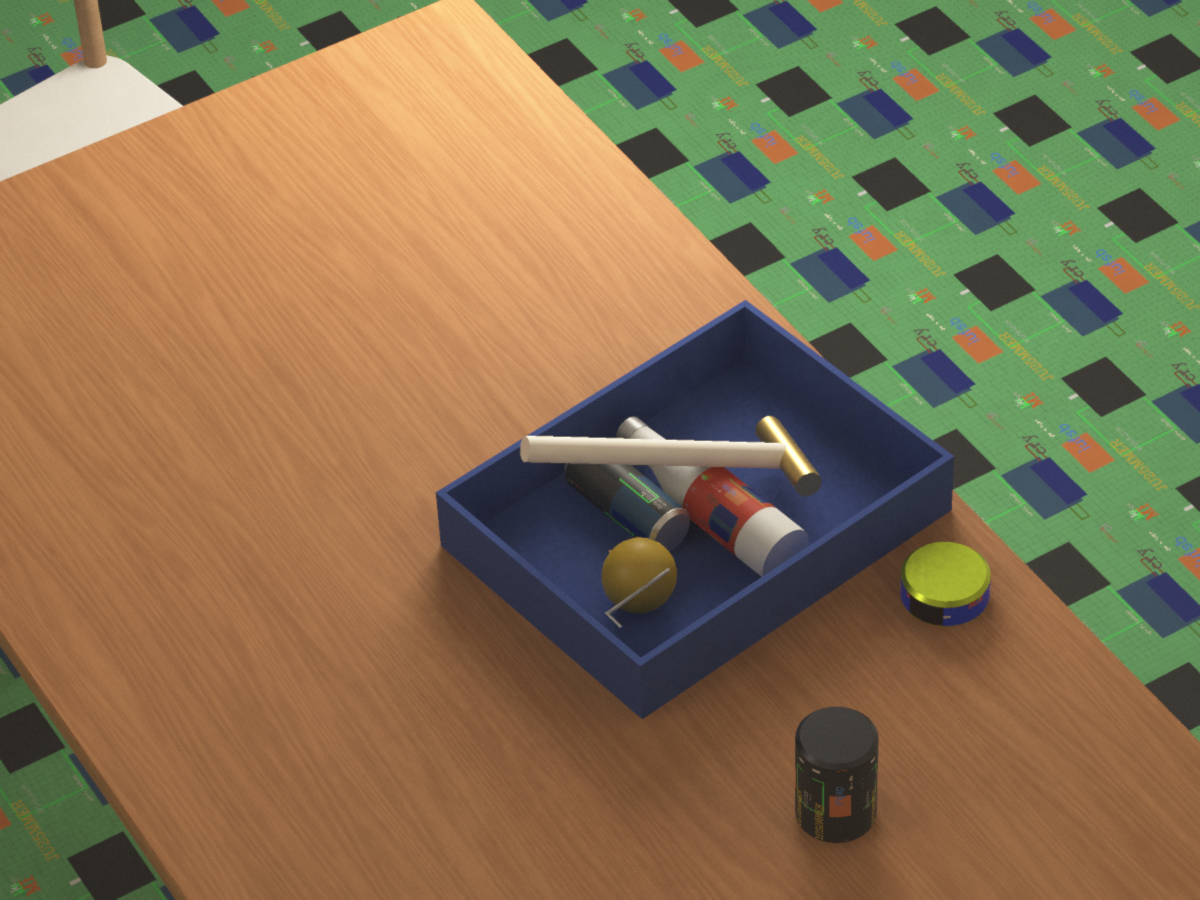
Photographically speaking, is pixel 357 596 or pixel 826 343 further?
pixel 826 343

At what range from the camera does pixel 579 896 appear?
3.37m

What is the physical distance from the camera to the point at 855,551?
141.82 inches

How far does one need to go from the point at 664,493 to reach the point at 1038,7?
1916mm

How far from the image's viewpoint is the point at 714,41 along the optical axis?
532.3 cm

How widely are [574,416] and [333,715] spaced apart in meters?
0.40

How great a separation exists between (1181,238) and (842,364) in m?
0.51

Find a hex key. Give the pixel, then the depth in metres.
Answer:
[632, 596], 3.542 metres

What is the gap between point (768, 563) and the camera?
11.752 feet

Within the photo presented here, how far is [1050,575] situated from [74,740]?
1.49 meters

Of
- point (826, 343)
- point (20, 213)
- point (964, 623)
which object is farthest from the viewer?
point (826, 343)

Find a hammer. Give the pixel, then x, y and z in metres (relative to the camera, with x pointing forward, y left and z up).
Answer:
(684, 453), at (3.614, -0.081, -0.003)

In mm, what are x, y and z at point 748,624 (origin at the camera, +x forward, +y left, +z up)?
(3543, -140, -164)

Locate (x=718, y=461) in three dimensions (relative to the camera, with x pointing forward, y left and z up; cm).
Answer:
(363.1, -11.4, -1.1)

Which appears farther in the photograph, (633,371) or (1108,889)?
(633,371)

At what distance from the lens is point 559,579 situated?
143.01 inches

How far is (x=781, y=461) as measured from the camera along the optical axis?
143.83 inches

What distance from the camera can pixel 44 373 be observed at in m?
3.86

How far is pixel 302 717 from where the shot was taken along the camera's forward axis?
3524 millimetres
